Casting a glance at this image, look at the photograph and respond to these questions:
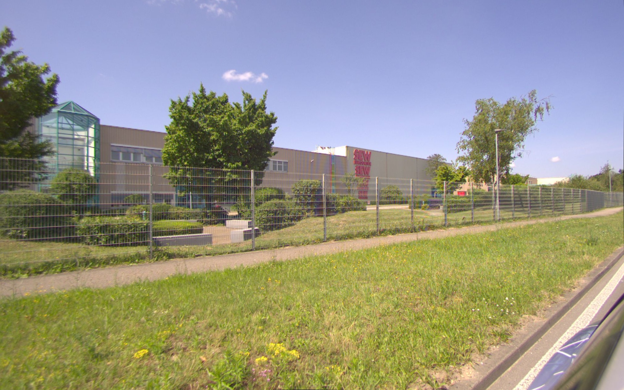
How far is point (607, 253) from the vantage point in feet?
24.4

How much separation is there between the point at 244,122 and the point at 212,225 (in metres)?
6.85

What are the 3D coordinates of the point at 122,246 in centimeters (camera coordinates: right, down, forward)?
(-483, 138, 838)

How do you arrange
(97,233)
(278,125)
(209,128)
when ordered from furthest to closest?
1. (278,125)
2. (209,128)
3. (97,233)

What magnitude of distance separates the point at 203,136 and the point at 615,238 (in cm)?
1942

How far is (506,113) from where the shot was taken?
21886 millimetres

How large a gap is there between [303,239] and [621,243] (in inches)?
355

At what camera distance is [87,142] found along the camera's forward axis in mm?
39414

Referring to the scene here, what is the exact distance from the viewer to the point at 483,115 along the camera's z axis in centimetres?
2300

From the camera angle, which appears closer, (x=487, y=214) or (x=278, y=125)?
(x=487, y=214)

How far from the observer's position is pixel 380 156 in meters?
76.1

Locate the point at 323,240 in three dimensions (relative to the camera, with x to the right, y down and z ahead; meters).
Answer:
(0.50, 1.48, 10.09)

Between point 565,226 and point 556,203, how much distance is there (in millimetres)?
12651

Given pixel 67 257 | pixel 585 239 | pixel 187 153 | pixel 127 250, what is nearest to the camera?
pixel 67 257

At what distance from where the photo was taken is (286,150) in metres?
56.3

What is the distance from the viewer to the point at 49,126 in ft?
128

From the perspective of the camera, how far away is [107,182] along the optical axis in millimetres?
37594

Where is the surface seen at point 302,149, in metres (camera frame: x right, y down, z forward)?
(-1.07, -7.24, 58.88)

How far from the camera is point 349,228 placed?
38.5 ft

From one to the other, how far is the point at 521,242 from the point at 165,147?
19741mm

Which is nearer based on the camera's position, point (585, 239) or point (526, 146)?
point (585, 239)

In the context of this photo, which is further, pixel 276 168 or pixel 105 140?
pixel 276 168

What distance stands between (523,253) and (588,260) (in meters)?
1.10
